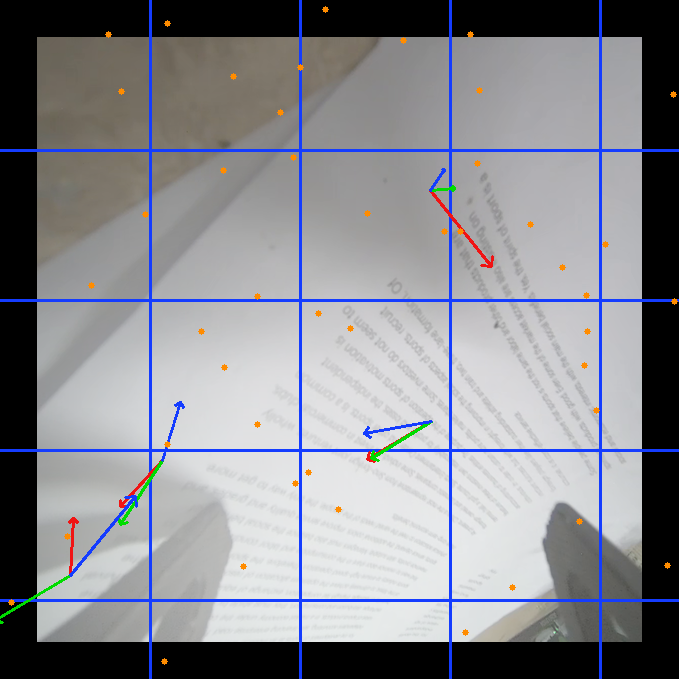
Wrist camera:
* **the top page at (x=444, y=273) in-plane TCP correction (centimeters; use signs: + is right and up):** 1.3, 6.5
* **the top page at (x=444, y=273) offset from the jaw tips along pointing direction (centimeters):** 0.9
